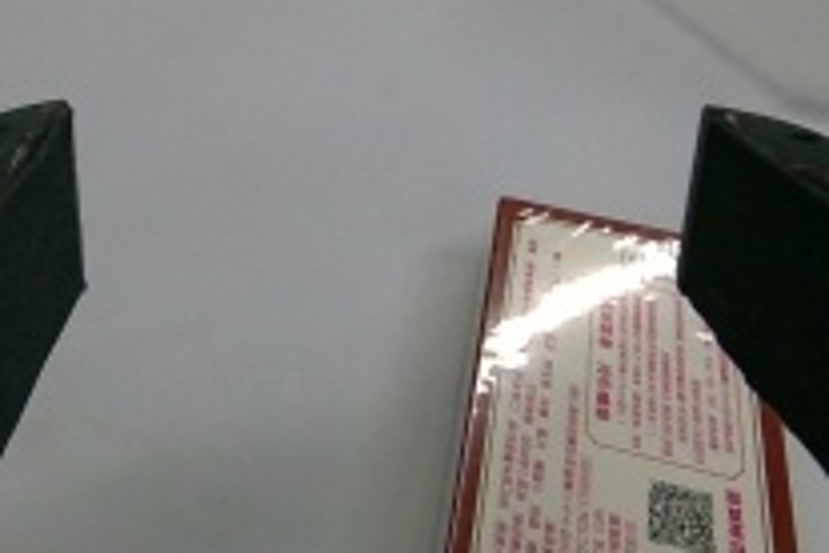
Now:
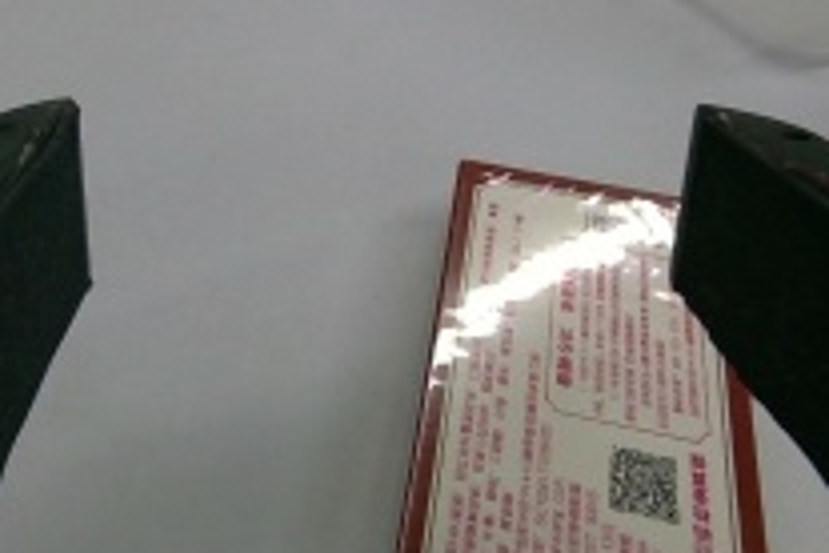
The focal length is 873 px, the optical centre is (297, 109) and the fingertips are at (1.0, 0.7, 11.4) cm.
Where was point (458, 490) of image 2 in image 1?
[501, 518]
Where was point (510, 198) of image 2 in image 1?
[548, 235]
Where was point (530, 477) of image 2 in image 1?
[571, 507]
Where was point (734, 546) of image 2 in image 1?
out of view
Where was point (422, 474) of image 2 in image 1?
[466, 501]
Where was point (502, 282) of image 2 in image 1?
[542, 316]
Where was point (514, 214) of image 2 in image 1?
[552, 251]
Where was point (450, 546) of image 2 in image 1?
out of view
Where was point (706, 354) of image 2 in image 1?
[741, 394]
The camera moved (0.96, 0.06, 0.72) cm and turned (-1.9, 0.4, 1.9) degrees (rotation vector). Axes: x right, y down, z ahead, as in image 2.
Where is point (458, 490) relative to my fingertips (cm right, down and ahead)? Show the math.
Same point in image 1: (501, 518)
Lens distortion: small
Corrected for the turn = (501, 518) rotated by (1.9, -0.4, -1.9) degrees = (504, 476)
Shift in x = 504 − 458 = 46 px
Pixels from centre = 504 − 297 = 207 px
Depth = (focal length × move right − pixels from centre × move ahead) ÷ shift = (873 × 0.96 − 207 × 0.72) ÷ 46 = (838.08 − 149.04) ÷ 46 = 689.04 ÷ 46 = 15.0 cm
Right of the camera = (x − centre x) × depth ÷ focal length = (458 − 297) × 15.0 ÷ 873 = 2.8 cm
Down from the camera = (y − centre y) × depth ÷ focal length = (490 − 109) × 15.0 ÷ 873 = 6.5 cm
Offset = (right, down, depth) − fingertips = (2.8, 6.5, 15.0) − (1.0, 0.7, 11.4) = (1.8, 5.8, 3.6) cm
Between the fingers? no
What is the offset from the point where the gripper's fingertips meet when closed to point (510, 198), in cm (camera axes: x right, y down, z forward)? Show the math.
Same point in image 1: (548, 235)
Lens distortion: small
Corrected for the turn = (548, 235) rotated by (1.9, -0.4, -1.9) degrees = (544, 197)
Shift in x = 544 − 510 = 34 px
Pixels from centre = 544 − 297 = 247 px
Depth = (focal length × move right − pixels from centre × move ahead) ÷ shift = (873 × 0.96 − 247 × 0.72) ÷ 34 = (838.08 − 177.84) ÷ 34 = 660.24 ÷ 34 = 19.4 cm
Right of the camera = (x − centre x) × depth ÷ focal length = (510 − 297) × 19.4 ÷ 873 = 4.7 cm
Down from the camera = (y − centre y) × depth ÷ focal length = (198 − 109) × 19.4 ÷ 873 = 2.0 cm
Offset = (right, down, depth) − fingertips = (4.7, 2.0, 19.4) − (1.0, 0.7, 11.4) = (3.7, 1.3, 8.0) cm
Between the fingers? no
